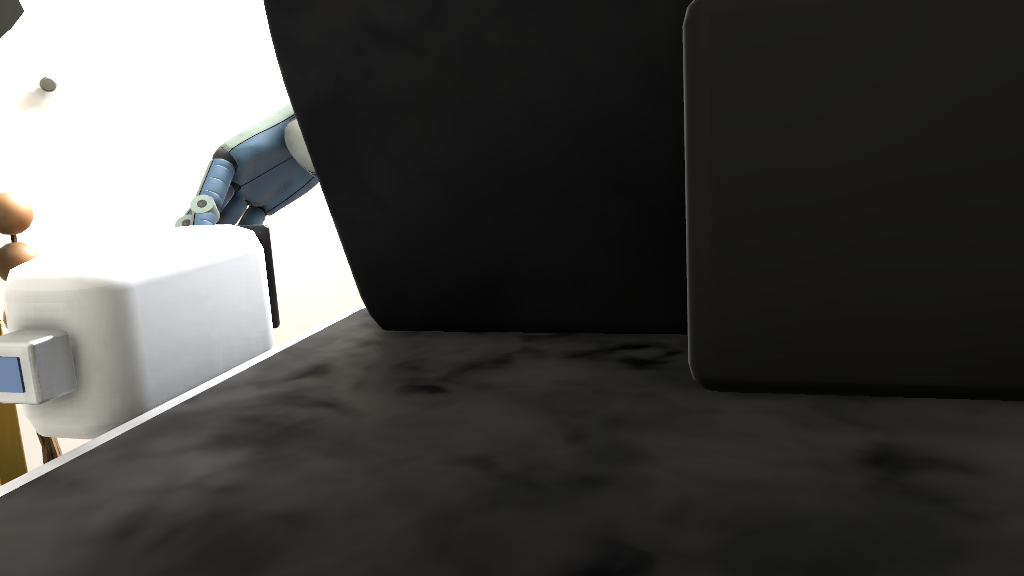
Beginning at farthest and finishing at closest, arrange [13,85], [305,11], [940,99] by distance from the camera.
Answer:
[13,85] > [305,11] > [940,99]

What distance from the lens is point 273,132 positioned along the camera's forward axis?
1.650ft

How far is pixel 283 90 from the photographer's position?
6.859ft

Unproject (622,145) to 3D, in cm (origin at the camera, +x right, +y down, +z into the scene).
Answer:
(3.8, -4.9, 29.0)

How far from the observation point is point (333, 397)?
0.880 ft

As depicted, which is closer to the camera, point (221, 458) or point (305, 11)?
point (221, 458)

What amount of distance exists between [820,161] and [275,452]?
0.547ft

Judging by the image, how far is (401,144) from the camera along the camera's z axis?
0.311 meters

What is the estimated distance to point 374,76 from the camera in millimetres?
301

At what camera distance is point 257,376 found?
11.67 inches

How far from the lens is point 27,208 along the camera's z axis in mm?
600

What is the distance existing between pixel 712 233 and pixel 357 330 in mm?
172

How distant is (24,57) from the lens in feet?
4.738

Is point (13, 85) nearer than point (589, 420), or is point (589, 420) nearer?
point (589, 420)

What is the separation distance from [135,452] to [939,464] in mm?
205

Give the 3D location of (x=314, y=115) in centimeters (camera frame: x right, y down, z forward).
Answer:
(-7.4, -6.4, 31.4)

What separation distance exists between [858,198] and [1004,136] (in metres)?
0.038

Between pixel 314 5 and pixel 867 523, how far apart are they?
23.8 cm

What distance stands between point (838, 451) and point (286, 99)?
6.773 feet

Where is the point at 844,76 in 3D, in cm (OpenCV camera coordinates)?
(8.8, -5.6, 22.2)

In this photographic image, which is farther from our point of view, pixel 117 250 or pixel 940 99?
pixel 117 250

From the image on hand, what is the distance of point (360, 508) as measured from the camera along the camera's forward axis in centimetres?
18.8

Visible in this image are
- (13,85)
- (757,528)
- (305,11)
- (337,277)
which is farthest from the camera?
(337,277)
